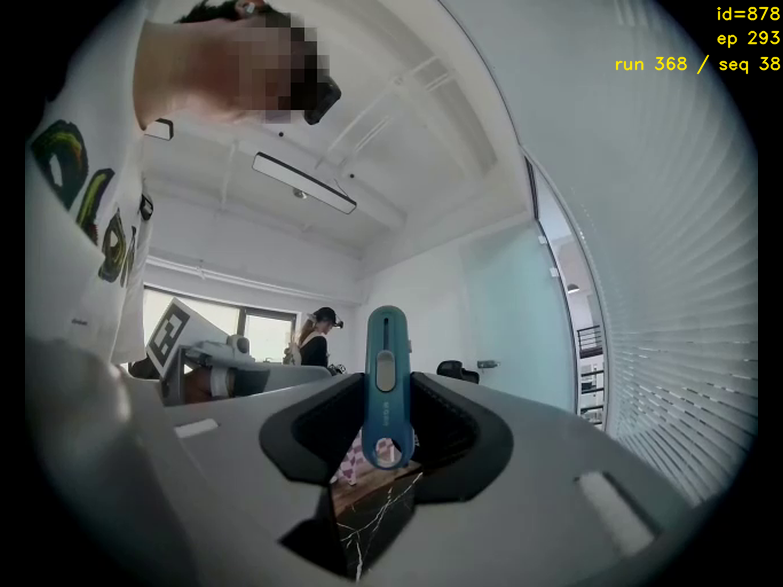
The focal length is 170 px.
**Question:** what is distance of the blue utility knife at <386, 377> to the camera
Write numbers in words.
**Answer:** nine centimetres

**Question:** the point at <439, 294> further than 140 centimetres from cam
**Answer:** yes

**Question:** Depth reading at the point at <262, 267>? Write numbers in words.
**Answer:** two hundred thirty-three centimetres

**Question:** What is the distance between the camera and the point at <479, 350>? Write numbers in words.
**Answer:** one hundred sixty-four centimetres

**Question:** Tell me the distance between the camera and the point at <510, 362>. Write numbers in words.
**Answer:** one hundred forty centimetres

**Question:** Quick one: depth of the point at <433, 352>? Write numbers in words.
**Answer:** two hundred centimetres

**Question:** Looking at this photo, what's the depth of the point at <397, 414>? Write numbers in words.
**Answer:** eight centimetres

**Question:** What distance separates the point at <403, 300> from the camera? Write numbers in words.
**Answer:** two hundred fifty-two centimetres

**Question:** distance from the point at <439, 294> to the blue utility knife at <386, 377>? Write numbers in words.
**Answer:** two hundred eleven centimetres

